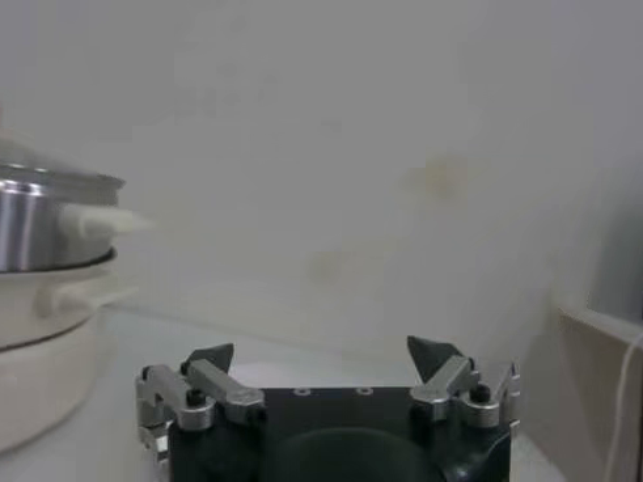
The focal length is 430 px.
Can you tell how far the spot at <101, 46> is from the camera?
69.2 centimeters
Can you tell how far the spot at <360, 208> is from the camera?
72.8 centimeters
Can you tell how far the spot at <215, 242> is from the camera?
71.4 centimeters
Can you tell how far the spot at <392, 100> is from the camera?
72.4 centimeters
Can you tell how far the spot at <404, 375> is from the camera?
68.2 centimeters
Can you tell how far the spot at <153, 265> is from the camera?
70.8 centimeters
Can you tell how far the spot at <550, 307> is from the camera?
75.3 centimeters
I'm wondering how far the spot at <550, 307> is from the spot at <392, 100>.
44.5 centimeters
